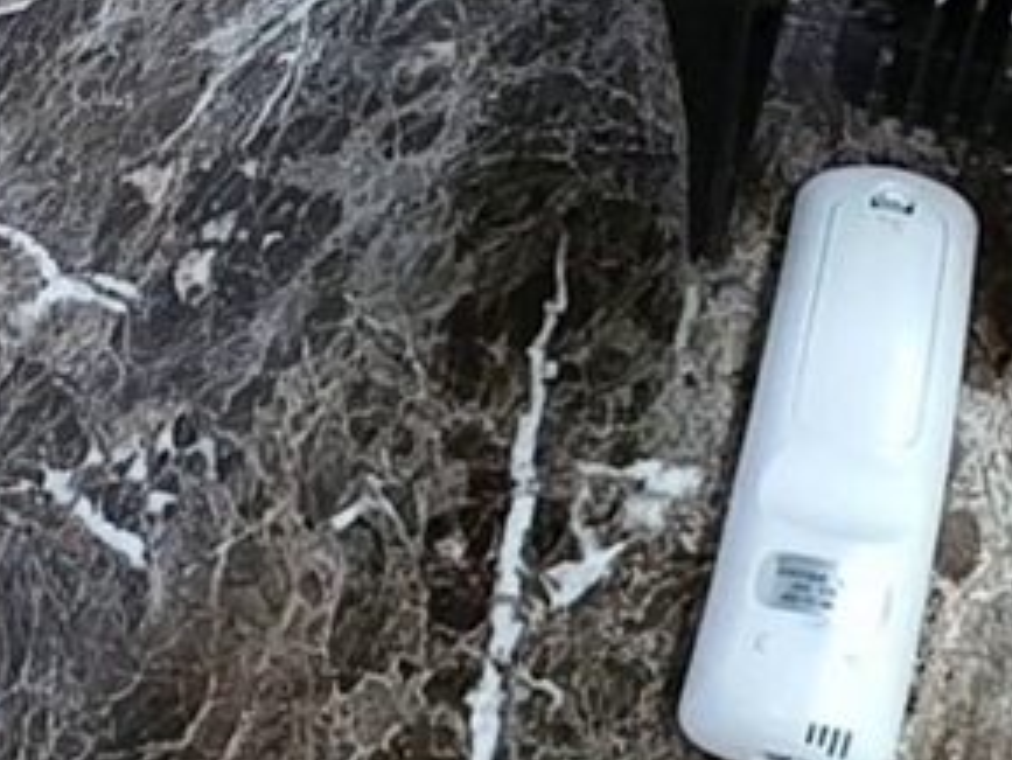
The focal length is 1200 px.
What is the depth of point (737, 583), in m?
0.234
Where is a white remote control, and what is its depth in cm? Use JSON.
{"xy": [803, 656], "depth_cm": 22.2}
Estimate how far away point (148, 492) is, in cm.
28.1
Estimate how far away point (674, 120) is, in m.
0.318
